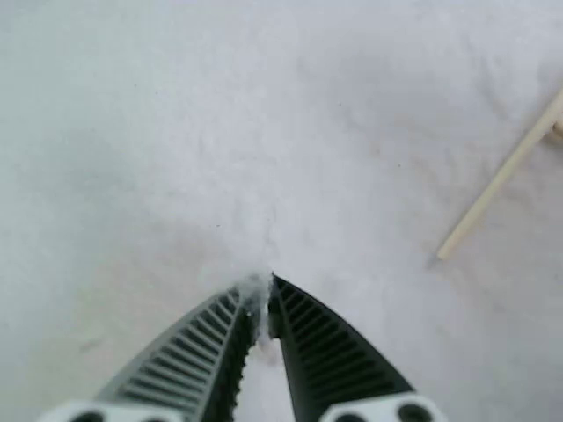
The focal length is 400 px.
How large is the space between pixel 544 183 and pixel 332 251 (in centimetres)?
8.9

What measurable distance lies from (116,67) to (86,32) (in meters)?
0.032

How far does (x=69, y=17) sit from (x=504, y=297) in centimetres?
26.7

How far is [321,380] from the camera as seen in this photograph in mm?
88

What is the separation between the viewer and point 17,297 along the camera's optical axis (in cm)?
20.3

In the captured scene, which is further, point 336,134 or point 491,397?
point 336,134

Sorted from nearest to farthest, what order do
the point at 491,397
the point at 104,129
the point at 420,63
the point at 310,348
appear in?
the point at 310,348, the point at 491,397, the point at 420,63, the point at 104,129

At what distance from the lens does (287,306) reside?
11.8 cm

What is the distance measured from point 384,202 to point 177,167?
0.331 feet

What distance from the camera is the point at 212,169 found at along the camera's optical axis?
0.192 metres

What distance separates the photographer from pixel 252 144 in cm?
19.0

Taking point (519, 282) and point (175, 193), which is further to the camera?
point (175, 193)

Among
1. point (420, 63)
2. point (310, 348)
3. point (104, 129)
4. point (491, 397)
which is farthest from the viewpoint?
point (104, 129)

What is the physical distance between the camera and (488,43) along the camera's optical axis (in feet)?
0.572

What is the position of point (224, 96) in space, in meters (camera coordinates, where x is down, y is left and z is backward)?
(-0.057, 0.029, -0.198)

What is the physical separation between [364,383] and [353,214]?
0.097 metres

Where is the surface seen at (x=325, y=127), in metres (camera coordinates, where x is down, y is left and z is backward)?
(-0.039, -0.020, -0.184)

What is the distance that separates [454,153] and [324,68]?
0.235ft

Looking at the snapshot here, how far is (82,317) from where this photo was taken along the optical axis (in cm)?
19.2

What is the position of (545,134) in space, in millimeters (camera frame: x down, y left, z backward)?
(-31, -107, -162)

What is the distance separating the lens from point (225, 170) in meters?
0.191

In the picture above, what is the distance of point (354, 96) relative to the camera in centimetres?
18.3

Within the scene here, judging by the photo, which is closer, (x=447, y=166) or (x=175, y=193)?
(x=447, y=166)
